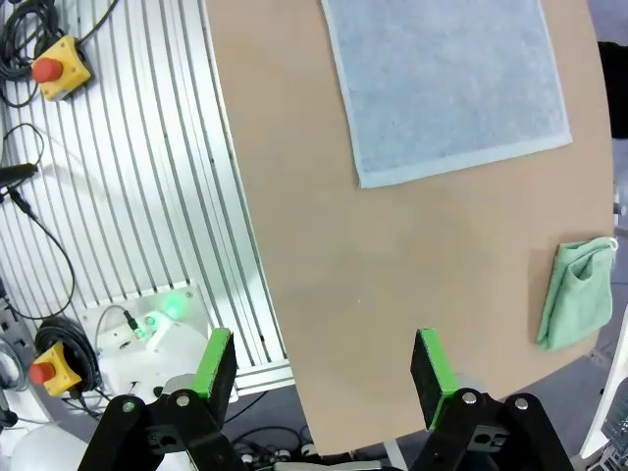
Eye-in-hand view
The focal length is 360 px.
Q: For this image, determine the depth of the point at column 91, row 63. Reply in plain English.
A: Depth: 17.0 inches.
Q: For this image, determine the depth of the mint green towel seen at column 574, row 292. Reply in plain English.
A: Depth: 16.8 inches.
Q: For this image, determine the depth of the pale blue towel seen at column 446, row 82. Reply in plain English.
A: Depth: 14.9 inches.
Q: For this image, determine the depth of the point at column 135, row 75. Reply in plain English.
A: Depth: 17.7 inches.
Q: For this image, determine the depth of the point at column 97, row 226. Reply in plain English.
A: Depth: 19.7 inches.
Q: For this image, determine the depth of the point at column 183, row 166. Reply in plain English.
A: Depth: 19.5 inches.
